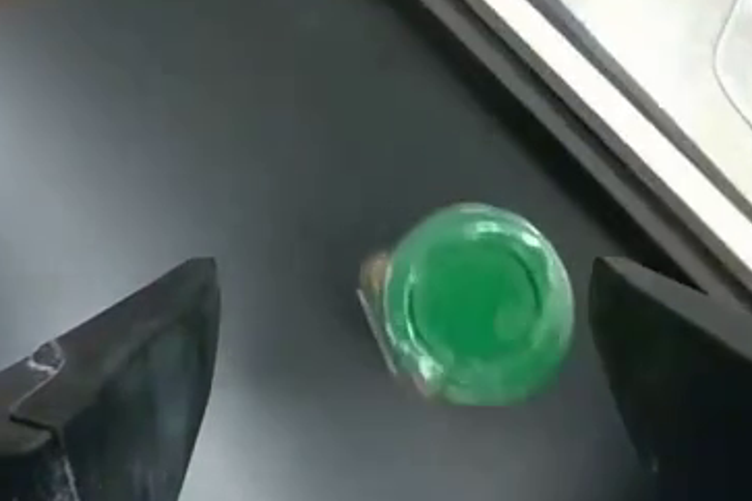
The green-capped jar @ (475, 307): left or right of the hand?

Right, no doubt.

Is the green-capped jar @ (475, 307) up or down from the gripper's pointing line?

Move down.

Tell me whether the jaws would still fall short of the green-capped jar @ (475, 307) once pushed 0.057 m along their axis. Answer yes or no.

no

